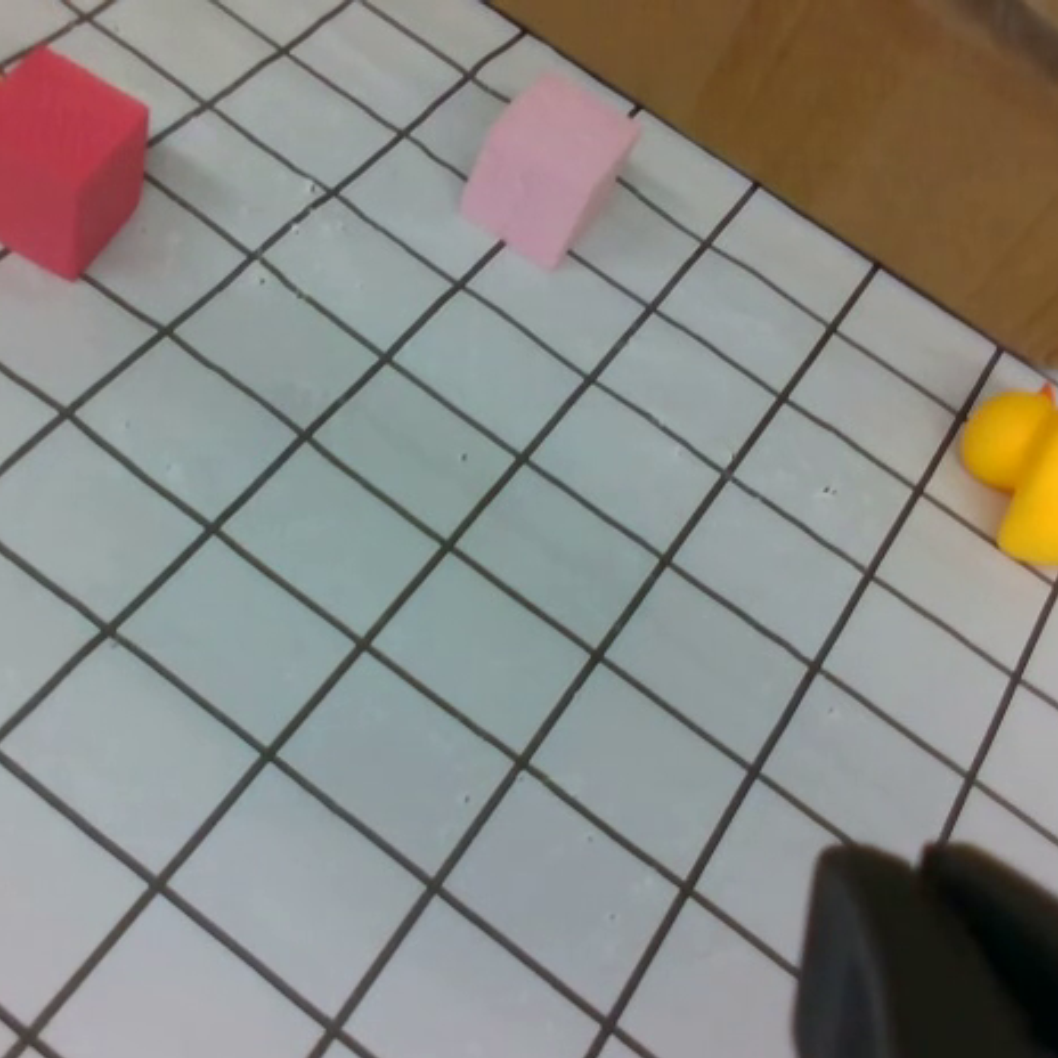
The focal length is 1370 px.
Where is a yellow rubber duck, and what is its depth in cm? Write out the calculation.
Pixel: (1024, 445)
Endpoints: (1027, 393), (1027, 562)
Apparent size = 562 − 393 = 169 px
True size ≈ 4.8 cm
Depth = focal length × true size ÷ apparent size = 1370 × 4.8 ÷ 169 = 38.9 cm
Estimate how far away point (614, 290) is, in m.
0.410
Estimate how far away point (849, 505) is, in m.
0.391
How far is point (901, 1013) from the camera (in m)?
0.089
